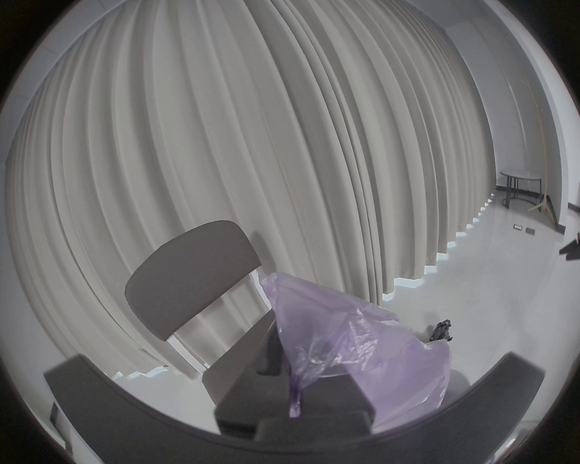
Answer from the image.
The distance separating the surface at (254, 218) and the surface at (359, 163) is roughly 469mm.
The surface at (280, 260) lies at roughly 615mm from the camera.
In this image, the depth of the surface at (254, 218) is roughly 588mm.
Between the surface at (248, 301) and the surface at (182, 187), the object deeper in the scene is the surface at (248, 301).
